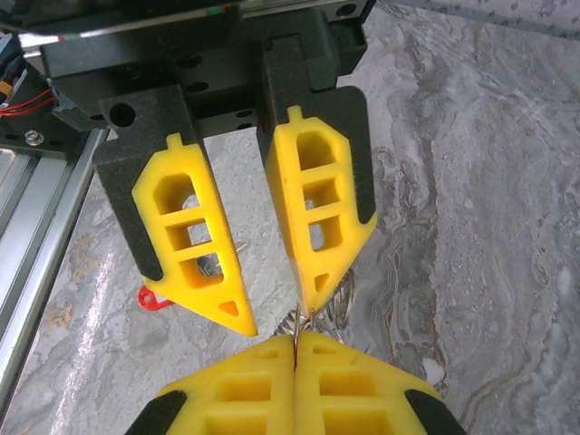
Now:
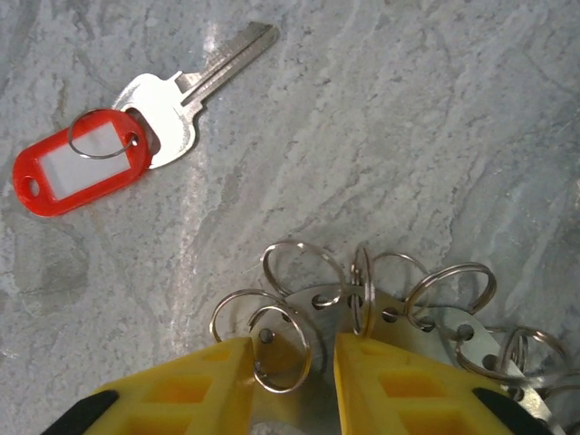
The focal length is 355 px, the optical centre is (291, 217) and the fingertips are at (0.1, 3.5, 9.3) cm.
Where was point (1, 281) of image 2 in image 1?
[119, 344]
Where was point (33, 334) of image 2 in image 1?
[134, 369]
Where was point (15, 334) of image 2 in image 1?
[123, 371]
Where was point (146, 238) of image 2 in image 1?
[198, 316]
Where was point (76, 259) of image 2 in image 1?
[163, 328]
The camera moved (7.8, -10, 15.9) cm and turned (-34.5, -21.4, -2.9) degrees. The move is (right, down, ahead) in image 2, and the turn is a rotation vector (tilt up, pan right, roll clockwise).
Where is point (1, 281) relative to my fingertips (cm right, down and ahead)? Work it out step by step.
In image 1: (119, 344)
Lens distortion: small
Corrected for the turn = (119, 344) rotated by (34.5, 21.4, 2.9) degrees = (268, 114)
Parallax in x = 268 − 1 = 267 px
Pixels from centre = 268 − 291 = -23 px
Depth = (focal length × move right − pixels from centre × move ahead) / parallax = (355 × 7.8 − (-23) × 15.9) / 267 = (2769 − (-365.7)) / 267 = 3134.7 / 267 = 11.7 cm
Right of the camera ≈ -9.7 cm
Down from the camera ≈ 2.1 cm
Offset = (right, down, depth) − fingertips = (-9.7, 2.1, 11.7) − (0.1, 3.5, 9.3) = (-9.8, -1.4, 2.4) cm
Is that point where the fingertips would close? no
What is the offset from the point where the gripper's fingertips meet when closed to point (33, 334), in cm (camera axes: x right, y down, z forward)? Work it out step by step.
In image 1: (134, 369)
Lens distortion: small
Corrected for the turn = (134, 369) rotated by (34.5, 21.4, 2.9) degrees = (282, 137)
Parallax in x = 282 − 33 = 249 px
Pixels from centre = 282 − 291 = -9 px
Depth = (focal length × move right − pixels from centre × move ahead) / parallax = (355 × 7.8 − (-9) × 15.9) / 249 = (2769 − (-143.1)) / 249 = 2912.1 / 249 = 11.7 cm
Right of the camera = (x − centre x) × depth / focal length = (33 − 291) × 11.7 / 355 = -8.5 cm
Down from the camera = (y − centre y) × depth / focal length = (334 − 217) × 11.7 / 355 = 3.9 cm
Offset = (right, down, depth) − fingertips = (-8.5, 3.9, 11.7) − (0.1, 3.5, 9.3) = (-8.6, 0.4, 2.4) cm
Is that point where the fingertips would close? no
